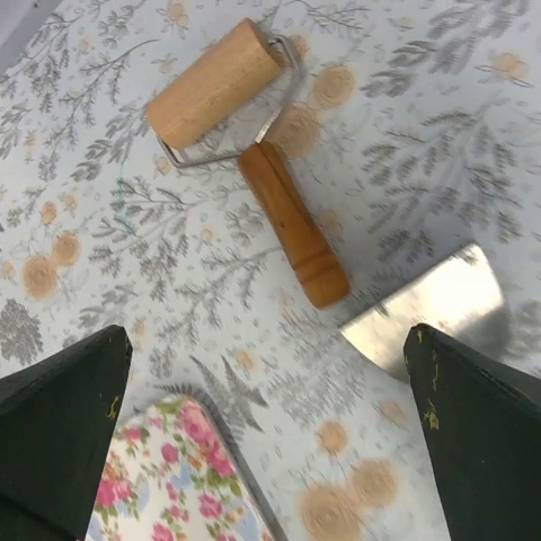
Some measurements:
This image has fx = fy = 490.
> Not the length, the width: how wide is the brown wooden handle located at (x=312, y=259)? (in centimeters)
2.5 cm
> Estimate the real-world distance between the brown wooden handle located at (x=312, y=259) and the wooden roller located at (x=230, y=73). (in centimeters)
13.1 cm
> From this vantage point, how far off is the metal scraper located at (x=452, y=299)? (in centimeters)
27.2 cm
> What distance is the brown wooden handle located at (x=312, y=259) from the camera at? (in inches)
12.0 in
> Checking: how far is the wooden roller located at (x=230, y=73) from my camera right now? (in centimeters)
31.4 cm
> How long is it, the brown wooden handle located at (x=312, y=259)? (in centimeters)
11.5 cm
